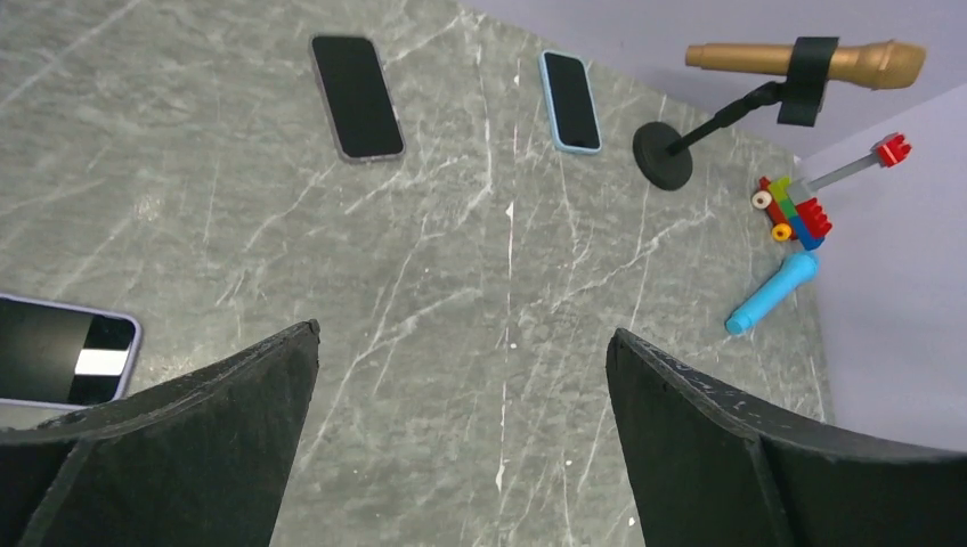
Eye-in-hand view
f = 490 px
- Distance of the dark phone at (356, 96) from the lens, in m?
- Depth: 0.535 m.
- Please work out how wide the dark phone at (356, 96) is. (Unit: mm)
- That'd be about 72 mm.
